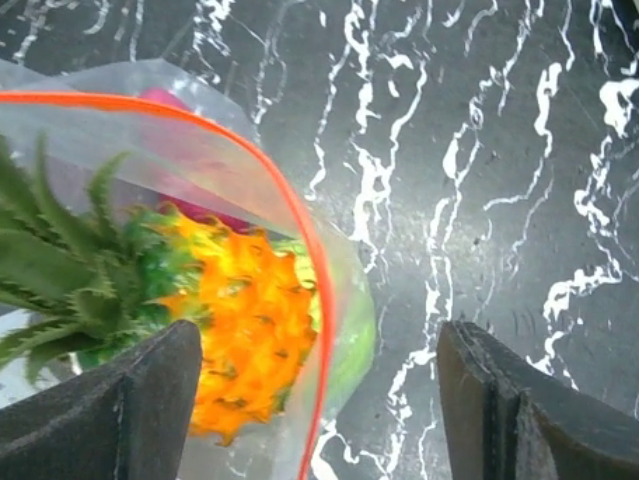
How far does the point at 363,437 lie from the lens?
417 millimetres

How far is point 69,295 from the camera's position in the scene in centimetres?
20.7

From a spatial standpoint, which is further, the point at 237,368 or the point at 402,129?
the point at 402,129

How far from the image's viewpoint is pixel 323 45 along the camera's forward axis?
0.430 metres

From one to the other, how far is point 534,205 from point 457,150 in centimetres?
6.8

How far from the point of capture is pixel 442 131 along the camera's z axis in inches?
16.90

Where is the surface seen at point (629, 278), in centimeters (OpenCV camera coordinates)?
(22.5, 2.8, 42.8)

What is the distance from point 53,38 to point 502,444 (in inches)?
16.70

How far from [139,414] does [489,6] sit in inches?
16.20

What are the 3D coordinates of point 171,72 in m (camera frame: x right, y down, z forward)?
(-0.101, -0.115, 0.426)

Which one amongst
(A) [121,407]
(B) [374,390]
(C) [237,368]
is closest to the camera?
(A) [121,407]

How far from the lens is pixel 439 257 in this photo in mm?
425

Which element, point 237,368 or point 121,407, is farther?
point 237,368

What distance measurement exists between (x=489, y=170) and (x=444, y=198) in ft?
0.126

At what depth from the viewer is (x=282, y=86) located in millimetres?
428

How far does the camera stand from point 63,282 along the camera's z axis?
8.15 inches

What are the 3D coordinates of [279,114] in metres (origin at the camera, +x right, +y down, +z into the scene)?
(-0.027, -0.087, 0.427)

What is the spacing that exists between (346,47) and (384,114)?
0.177 feet

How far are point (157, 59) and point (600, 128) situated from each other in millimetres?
317

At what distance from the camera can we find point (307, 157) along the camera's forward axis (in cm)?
42.6

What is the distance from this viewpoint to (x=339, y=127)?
428 millimetres

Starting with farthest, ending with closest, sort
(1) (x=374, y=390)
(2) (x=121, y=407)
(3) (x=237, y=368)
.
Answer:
(1) (x=374, y=390), (3) (x=237, y=368), (2) (x=121, y=407)

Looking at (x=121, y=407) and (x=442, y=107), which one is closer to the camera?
(x=121, y=407)
